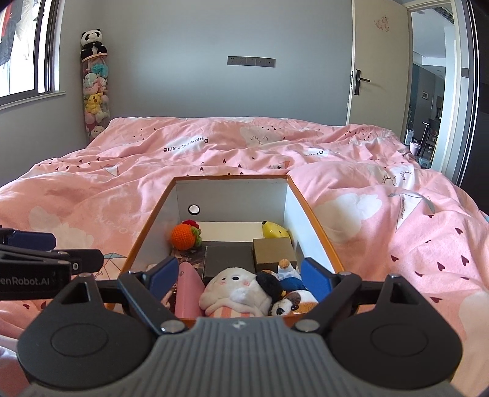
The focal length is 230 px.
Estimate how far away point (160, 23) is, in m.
1.516
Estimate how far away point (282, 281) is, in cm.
27.1
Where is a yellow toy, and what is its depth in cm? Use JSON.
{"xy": [275, 231], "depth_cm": 39.6}
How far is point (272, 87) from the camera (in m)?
1.904
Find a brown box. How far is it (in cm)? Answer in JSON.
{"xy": [272, 249], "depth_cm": 33.8}
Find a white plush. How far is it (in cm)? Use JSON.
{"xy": [235, 290], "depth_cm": 23.5}
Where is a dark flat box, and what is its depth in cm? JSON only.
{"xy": [229, 258], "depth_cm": 33.9}
